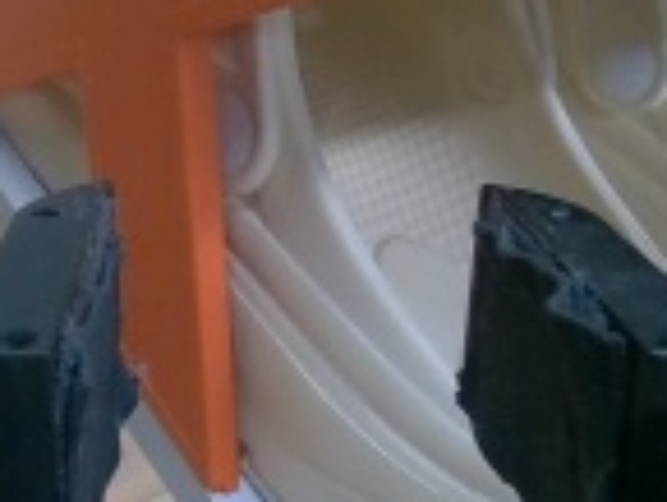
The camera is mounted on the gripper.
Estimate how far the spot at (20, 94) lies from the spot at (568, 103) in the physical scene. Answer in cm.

The Euclidean distance from the spot at (568, 103) to the spot at (20, 94) measures 13.4cm.

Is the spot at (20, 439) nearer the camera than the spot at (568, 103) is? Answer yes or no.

Yes

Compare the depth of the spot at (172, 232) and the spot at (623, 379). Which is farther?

In this photo, of the spot at (172, 232) and the spot at (623, 379), the more distant one is the spot at (172, 232).

